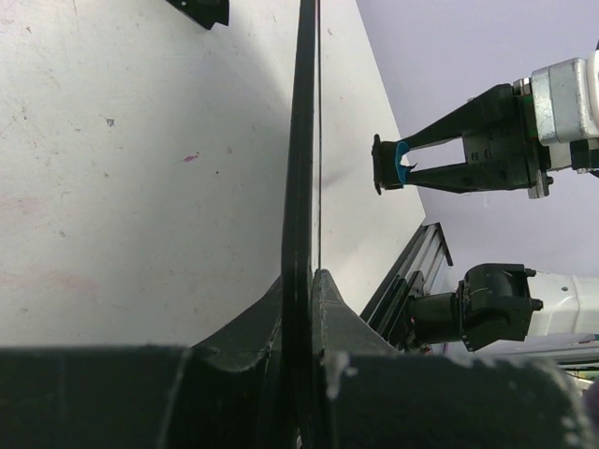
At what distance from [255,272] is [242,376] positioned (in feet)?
0.840

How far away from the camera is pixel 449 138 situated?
11.89 inches

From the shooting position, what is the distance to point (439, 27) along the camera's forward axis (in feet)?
2.191

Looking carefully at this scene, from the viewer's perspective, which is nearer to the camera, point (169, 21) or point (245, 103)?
point (169, 21)

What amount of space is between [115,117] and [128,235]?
0.217ft

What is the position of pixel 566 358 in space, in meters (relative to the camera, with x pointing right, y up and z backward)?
(0.491, -0.247, -0.706)

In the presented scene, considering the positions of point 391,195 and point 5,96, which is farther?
point 391,195

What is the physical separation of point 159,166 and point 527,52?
631 mm

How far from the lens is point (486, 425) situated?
0.093 feet

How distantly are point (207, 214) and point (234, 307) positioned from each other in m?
0.064

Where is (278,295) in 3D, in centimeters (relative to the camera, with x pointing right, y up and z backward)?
(-0.6, -1.9, -10.9)

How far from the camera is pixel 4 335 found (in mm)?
162

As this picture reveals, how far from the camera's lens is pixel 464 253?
77.1 centimetres

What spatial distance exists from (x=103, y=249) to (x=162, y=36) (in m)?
0.153

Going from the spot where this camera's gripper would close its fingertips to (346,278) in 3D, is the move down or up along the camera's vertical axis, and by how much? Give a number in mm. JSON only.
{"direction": "down", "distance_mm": 36}

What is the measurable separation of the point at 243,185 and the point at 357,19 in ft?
1.624

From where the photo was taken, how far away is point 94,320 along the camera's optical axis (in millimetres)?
192

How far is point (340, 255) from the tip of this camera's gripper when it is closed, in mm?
265

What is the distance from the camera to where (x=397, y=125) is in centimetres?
74.6

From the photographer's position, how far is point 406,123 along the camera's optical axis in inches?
29.08

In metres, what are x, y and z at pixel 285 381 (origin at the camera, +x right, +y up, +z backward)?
(-0.003, -0.031, -0.080)

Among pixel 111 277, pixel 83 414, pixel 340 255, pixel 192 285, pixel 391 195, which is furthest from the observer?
pixel 391 195

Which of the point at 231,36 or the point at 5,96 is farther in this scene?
the point at 231,36

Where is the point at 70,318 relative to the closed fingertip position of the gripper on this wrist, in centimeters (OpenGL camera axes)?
(-10.5, -2.3, -3.4)

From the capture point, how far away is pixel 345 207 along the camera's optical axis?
1.478ft

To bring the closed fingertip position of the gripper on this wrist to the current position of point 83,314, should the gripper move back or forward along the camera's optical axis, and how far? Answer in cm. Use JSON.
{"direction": "forward", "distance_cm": 3.9}

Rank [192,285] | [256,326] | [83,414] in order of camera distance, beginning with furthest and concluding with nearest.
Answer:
[192,285], [256,326], [83,414]
